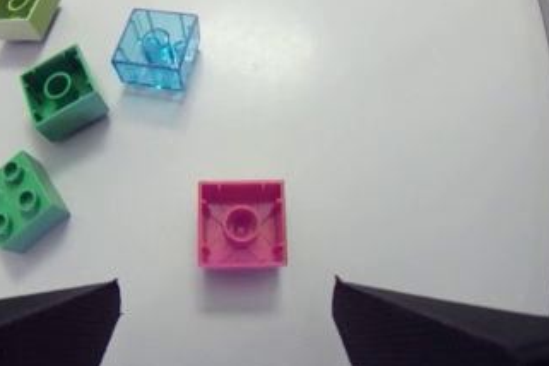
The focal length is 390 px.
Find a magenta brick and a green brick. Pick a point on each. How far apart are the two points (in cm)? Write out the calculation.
Magenta brick: at (243, 207), depth ≈ 14.0 cm
Green brick: at (19, 200), depth ≈ 14.4 cm
Difference in the image plane ≈ 9.1 cm
Depth difference = 14.4 - 14.0 = 0.4 cm
Straight-line distance = √(difference in the image plane² + depth difference²) = √(9.1² + 0.4²) = 9.1 cm
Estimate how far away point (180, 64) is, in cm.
15.5
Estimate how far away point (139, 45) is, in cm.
16.7
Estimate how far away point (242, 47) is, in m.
0.18
